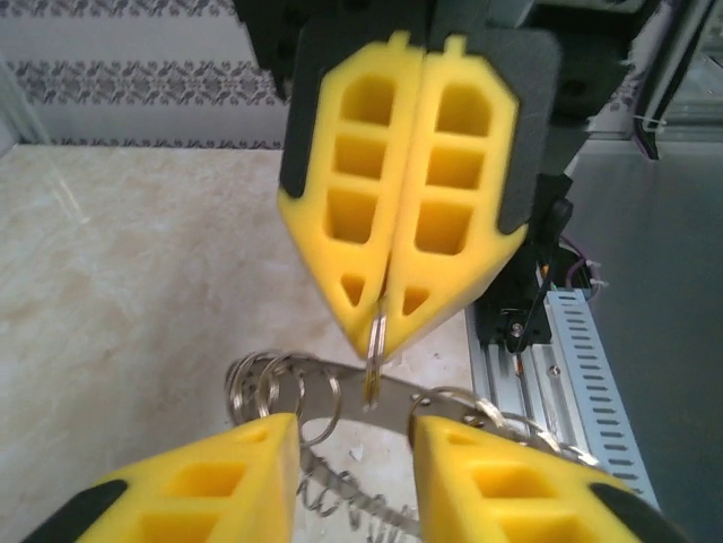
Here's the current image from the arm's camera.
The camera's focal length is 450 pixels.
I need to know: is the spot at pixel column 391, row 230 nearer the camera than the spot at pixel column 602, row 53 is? yes
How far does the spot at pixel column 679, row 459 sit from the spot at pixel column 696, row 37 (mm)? 530 mm
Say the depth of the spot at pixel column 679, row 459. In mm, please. 355 mm
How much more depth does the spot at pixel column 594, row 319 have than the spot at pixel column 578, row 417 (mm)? 71 mm
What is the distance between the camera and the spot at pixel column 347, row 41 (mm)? 91 mm
